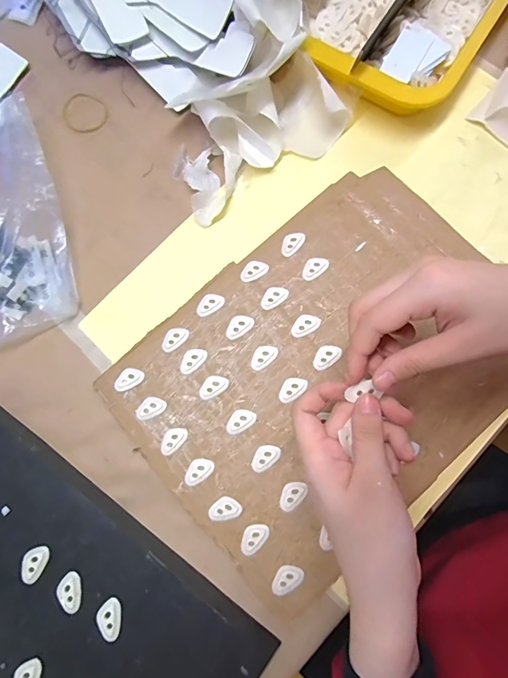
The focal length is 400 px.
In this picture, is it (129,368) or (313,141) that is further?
(313,141)

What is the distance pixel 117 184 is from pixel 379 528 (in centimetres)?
35.3

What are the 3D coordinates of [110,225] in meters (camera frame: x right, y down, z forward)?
(-0.132, -0.104, 0.371)

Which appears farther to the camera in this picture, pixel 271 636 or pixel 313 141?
pixel 313 141

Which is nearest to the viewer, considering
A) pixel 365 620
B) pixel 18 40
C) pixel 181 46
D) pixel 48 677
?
pixel 365 620

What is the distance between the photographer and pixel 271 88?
375mm

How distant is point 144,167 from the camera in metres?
0.380

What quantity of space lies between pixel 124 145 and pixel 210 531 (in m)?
0.355

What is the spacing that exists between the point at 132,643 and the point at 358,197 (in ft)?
1.296

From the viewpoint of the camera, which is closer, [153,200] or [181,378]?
[181,378]

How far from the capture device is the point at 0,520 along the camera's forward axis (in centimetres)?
30.1

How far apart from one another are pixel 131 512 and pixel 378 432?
20.5cm

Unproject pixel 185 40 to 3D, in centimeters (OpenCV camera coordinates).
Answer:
(-6.3, -27.5, 37.1)

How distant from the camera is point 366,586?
0.225 m

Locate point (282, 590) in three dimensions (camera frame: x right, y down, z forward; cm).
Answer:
(2.1, 18.8, 30.1)

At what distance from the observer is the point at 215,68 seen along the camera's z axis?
362 millimetres

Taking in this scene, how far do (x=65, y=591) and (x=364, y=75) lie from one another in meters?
0.472

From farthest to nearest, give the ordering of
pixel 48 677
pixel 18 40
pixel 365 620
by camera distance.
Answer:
pixel 18 40
pixel 48 677
pixel 365 620

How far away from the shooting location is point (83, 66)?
1.313 feet

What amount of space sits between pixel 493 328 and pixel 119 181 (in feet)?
1.091

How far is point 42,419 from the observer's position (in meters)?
0.340

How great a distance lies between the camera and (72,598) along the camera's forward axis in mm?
287

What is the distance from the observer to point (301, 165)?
377 mm
